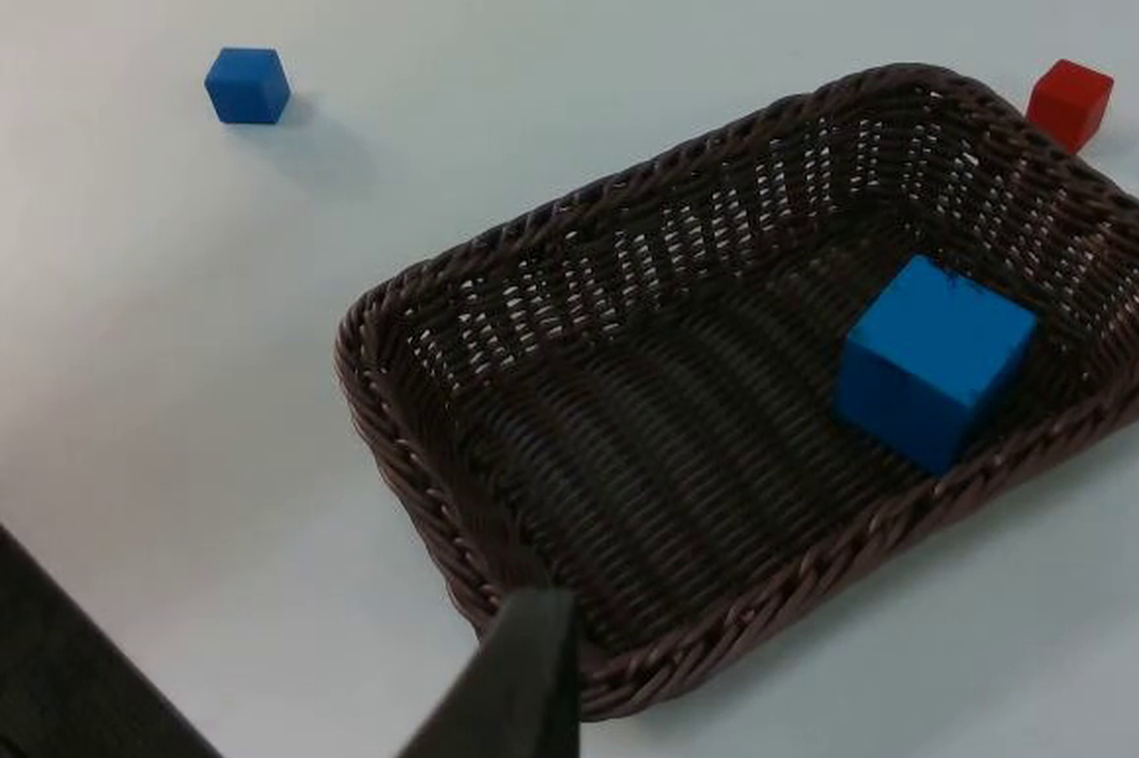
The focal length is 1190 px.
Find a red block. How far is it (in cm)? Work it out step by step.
Pixel: (1069, 101)
Edges: (1031, 92), (1103, 118)
Size in the image = sqrt((1103 - 1031)^2 + (118 - 92)^2) = 77 px
True size ≈ 3.7 cm
Depth = focal length * true size / size in the image = 1190 * 3.7 / 77 = 57.2 cm
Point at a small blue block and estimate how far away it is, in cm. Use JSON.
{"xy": [246, 85], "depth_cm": 61.0}
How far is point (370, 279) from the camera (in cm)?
55.2
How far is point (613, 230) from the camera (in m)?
0.480
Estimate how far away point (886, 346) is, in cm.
42.7
